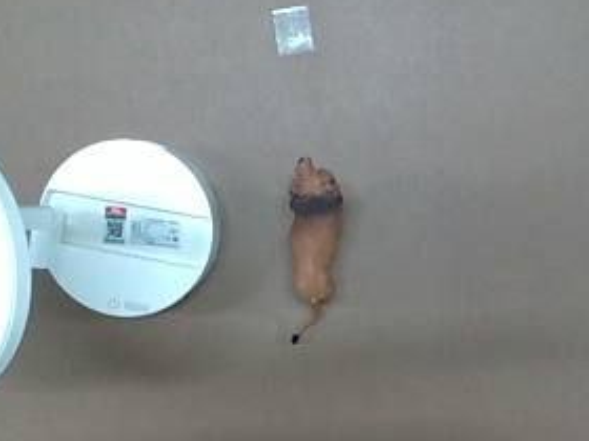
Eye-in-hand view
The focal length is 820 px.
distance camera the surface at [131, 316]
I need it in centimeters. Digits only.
57.3

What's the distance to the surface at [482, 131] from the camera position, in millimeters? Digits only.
555

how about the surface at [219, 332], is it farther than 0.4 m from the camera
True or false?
true

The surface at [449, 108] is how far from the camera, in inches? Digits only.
21.8

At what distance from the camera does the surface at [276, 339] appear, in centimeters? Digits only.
56.9

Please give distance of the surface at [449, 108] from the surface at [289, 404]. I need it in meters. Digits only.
0.233

